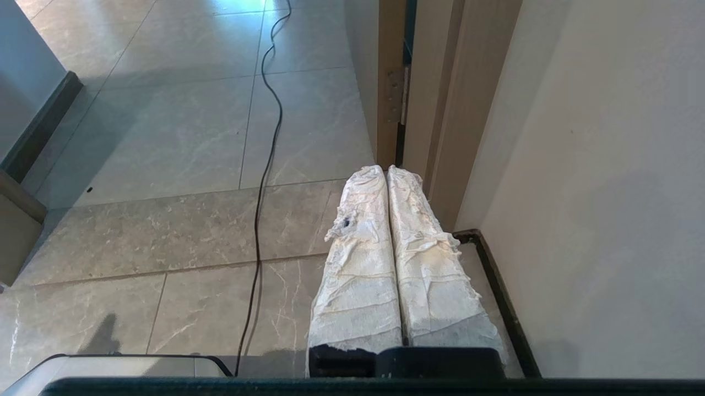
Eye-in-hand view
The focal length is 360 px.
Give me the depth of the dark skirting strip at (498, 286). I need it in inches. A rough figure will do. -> Maybe 32 inches.
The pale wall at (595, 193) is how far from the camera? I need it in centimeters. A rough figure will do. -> The depth is 50 centimeters.
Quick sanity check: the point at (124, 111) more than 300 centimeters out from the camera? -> No
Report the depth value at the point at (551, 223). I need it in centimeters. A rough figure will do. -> 61 centimeters from the camera.
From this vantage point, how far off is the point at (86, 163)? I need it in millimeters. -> Roughly 1120 millimeters.
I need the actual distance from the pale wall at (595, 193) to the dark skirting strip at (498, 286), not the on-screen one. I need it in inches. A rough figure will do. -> Close to 15 inches.
